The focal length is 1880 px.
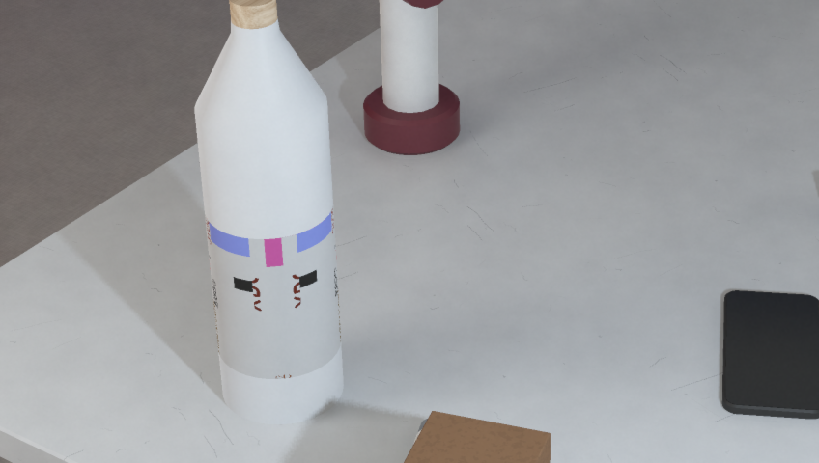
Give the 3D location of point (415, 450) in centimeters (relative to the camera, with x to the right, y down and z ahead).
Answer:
(0.4, 13.4, 114.4)

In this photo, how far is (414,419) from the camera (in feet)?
4.359

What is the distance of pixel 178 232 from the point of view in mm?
1551

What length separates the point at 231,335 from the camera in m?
1.301

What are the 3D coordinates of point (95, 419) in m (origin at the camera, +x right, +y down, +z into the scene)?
(-0.224, 0.134, 1.339)

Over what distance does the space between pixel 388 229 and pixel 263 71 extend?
36.7cm

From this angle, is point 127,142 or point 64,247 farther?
point 127,142

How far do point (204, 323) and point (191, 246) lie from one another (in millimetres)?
114

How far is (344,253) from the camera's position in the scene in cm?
151.8

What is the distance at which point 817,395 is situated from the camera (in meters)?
1.325

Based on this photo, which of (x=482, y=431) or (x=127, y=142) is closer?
(x=482, y=431)

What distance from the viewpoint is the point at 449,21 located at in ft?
6.170

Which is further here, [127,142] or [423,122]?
[127,142]

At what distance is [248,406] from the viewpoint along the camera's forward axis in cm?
132.6

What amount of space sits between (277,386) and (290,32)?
7.277ft

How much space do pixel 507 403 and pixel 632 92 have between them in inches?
19.40

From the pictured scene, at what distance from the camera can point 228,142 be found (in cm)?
121.2
